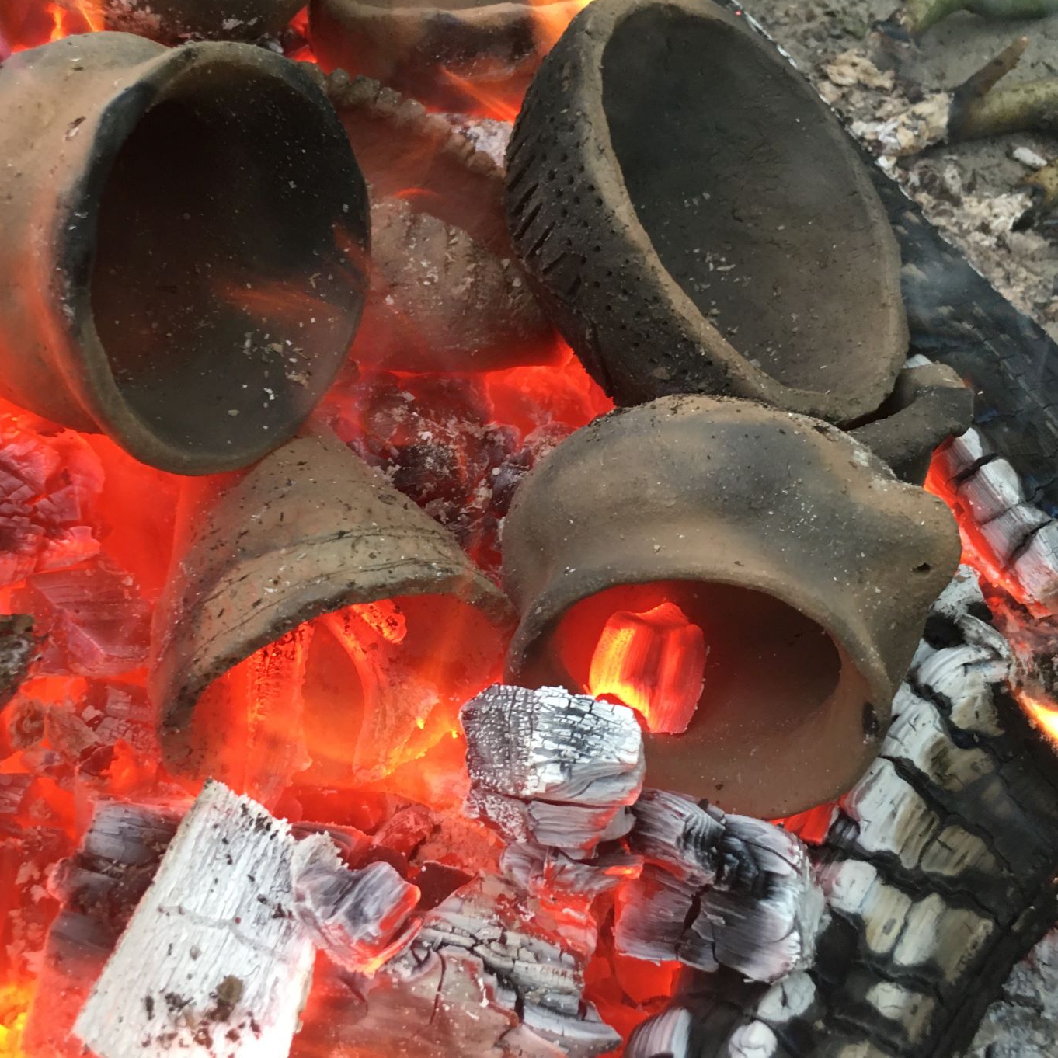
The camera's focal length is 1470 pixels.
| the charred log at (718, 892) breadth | 5.6 centimeters |
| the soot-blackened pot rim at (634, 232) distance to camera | 41.3 centimeters |
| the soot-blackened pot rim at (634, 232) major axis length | 14.2 centimeters |
